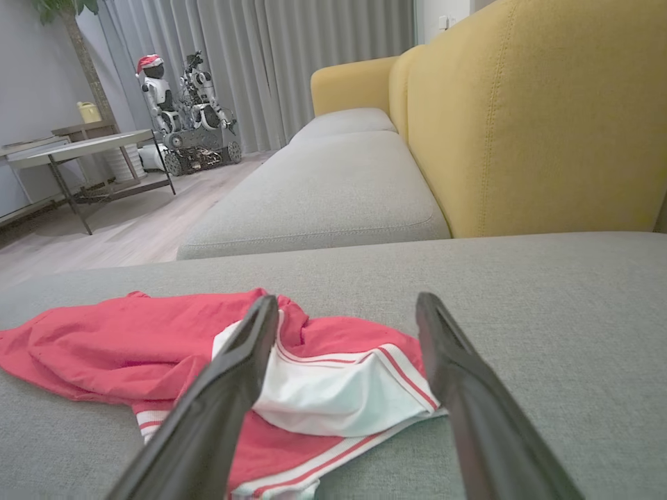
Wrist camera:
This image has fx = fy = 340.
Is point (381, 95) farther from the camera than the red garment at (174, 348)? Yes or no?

yes

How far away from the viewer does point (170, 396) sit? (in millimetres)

Roughly 231 mm.

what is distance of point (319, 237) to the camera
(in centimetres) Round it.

It's roughly 65 cm from the lens.

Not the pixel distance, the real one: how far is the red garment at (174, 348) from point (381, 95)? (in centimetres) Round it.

I get 272 cm.

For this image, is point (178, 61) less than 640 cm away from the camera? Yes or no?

yes

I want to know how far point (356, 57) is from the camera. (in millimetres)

The camera is 3409 mm from point (356, 57).

